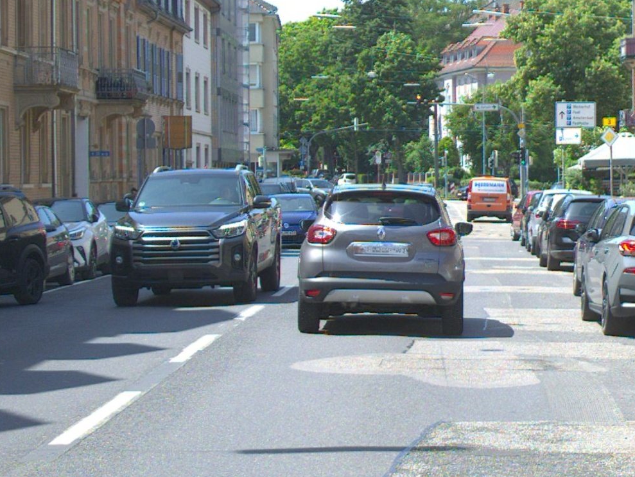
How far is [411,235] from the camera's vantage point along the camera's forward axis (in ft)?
72.8

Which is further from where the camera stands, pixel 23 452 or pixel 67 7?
pixel 67 7

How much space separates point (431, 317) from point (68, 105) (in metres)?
32.7

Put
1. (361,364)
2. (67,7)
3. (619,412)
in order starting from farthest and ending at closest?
1. (67,7)
2. (361,364)
3. (619,412)

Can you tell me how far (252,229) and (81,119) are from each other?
3199 cm

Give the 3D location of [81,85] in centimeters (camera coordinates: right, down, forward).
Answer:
(-581, -374, 5456)

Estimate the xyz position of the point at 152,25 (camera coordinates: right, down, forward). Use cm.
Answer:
(-565, -725, 7564)

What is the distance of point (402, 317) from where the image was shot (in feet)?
75.2

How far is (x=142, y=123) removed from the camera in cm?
7349

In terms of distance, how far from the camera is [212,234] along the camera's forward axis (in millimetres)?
29363

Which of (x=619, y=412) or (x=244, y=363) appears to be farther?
(x=244, y=363)

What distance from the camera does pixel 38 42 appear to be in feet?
182

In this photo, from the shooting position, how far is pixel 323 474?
12.2m

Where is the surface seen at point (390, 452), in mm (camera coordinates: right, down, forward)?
(429, 1256, 12981)

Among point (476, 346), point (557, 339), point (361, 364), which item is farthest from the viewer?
point (557, 339)

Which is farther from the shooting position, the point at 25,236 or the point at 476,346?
the point at 25,236

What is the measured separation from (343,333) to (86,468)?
36.6 ft

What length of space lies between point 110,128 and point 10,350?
44219 mm

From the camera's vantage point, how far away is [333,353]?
67.3ft

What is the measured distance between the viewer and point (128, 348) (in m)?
21.4

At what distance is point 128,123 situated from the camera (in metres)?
70.7

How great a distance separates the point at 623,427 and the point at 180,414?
3.07 meters

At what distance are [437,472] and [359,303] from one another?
33.0ft
